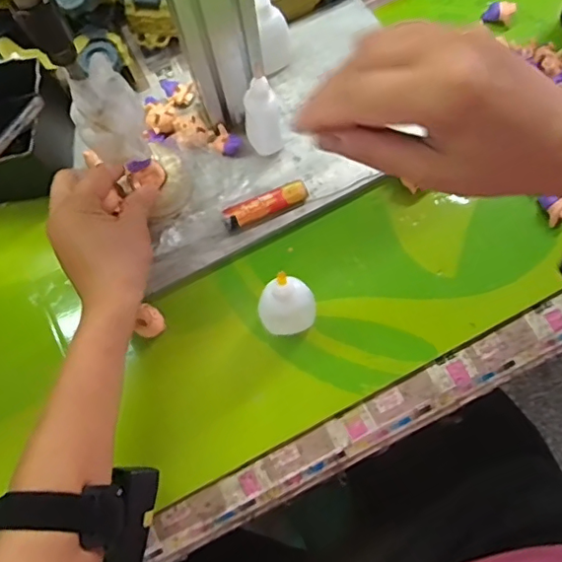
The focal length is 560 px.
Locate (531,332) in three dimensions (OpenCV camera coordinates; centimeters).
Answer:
(20.9, 4.3, 46.3)

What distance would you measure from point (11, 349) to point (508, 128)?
0.448 meters

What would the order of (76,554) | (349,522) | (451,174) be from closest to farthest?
(451,174)
(76,554)
(349,522)

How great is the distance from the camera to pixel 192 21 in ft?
1.365

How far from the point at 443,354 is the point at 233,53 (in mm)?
305

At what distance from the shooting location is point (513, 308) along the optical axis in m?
0.466

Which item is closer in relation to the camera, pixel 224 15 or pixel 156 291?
pixel 224 15

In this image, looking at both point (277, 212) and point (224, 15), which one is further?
point (277, 212)

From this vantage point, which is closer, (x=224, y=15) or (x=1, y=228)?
(x=224, y=15)

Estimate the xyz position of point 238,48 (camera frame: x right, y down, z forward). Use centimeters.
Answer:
(-3.6, -19.4, 46.3)

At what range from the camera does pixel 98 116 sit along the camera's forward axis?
1.190 ft

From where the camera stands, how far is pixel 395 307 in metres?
0.477

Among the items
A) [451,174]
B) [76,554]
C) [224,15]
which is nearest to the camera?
[451,174]

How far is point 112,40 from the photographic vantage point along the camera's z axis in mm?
534

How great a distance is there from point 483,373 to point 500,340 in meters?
0.031

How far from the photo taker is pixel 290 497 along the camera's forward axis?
43.9 centimetres

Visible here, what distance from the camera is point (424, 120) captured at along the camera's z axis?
0.241 metres

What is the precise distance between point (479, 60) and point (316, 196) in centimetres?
28.5

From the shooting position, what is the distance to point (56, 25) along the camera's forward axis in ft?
1.011

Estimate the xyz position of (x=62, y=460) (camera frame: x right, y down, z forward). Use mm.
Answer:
(-134, 110, 340)

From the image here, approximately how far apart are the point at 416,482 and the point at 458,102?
470 millimetres

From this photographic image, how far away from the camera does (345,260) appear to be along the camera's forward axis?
1.627 ft

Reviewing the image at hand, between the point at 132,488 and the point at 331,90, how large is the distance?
0.301m
